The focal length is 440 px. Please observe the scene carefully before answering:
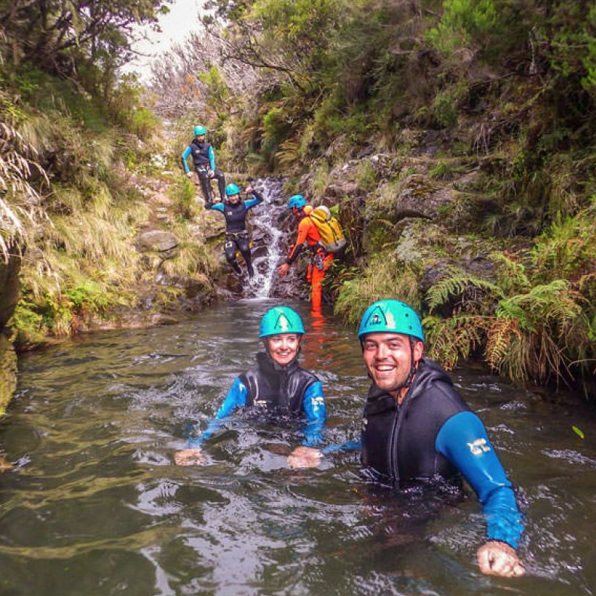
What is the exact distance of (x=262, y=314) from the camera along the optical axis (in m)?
9.38

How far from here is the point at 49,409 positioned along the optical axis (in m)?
4.61

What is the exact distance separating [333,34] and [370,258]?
7.91 metres

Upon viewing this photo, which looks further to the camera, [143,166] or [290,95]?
[290,95]

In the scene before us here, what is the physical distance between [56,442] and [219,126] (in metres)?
20.5

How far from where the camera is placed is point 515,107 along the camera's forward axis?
7552mm

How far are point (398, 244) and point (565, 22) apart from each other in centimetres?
390

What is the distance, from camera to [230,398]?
4.09 meters

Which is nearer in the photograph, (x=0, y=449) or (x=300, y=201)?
(x=0, y=449)

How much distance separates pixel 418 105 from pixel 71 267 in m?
8.56

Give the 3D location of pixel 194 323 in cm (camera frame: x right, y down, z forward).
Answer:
(-205, 51, 877)

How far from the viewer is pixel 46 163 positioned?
9.49m

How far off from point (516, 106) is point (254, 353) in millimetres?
6058

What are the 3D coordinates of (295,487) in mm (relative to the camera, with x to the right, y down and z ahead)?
(-16, 1347, 3149)

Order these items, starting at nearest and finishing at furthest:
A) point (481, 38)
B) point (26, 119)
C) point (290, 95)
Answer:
1. point (481, 38)
2. point (26, 119)
3. point (290, 95)

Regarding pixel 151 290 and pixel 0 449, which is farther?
pixel 151 290

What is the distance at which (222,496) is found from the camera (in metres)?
3.03

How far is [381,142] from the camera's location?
10.7 m

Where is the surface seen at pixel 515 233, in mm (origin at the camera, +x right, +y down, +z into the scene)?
(3108, -929, 6335)

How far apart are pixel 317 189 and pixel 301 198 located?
1821 mm

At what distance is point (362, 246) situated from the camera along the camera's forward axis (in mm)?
9595

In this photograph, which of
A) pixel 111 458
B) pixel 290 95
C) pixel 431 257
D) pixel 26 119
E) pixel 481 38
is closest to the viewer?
pixel 111 458

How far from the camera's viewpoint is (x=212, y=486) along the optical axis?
3163 mm
